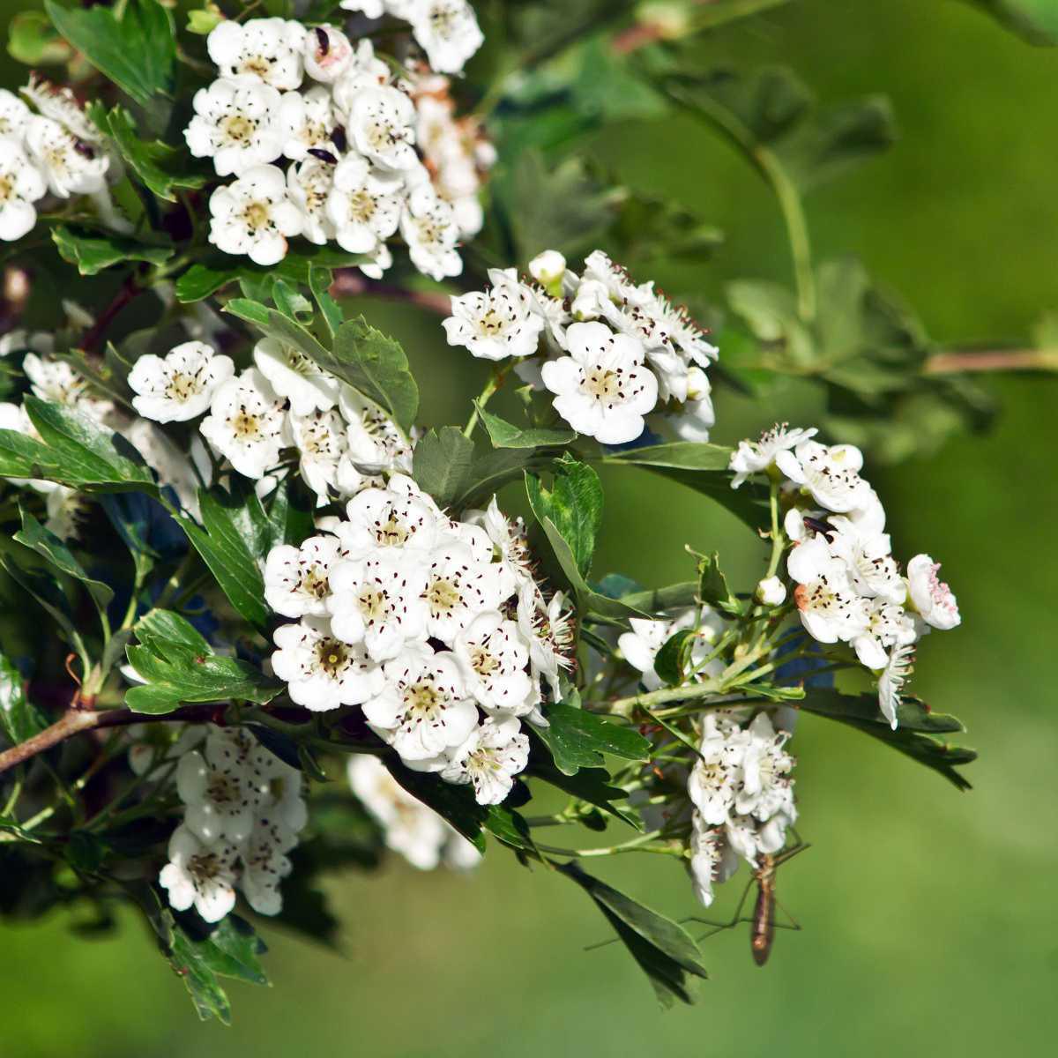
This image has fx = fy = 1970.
Tell me if the hawthorn blossom @ [422, 705] is nearer to the camera than 0.5 metres. True or false?
Answer: true
Guess how far the flower cluster @ [420, 633] is from the lens. Reply in plain English.
Answer: It's about 0.238 metres away.
How far is the green leaf @ [905, 732] from where the picture was taken? Reply in plain English.
Answer: About 0.269 metres from the camera.
Estimate depth: the spot at [450, 540]. Reply in plain English.
Answer: Somewhere near 0.243 metres.
Between the green leaf @ [905, 732] and the hawthorn blossom @ [422, 705], how far is it? Reply in plain English.
Answer: 0.072 metres
Looking at this photo, what's the depth of the spot at [711, 473]? Reply in plain English.
Answer: About 0.269 metres.
Is the spot at [178, 382] more than 0.2 metres from where the picture was taken? True or false?
Answer: true
How far into the scene is the spot at [30, 161], counting from the camera? Reply in plain English.
Answer: Approximately 0.284 metres.
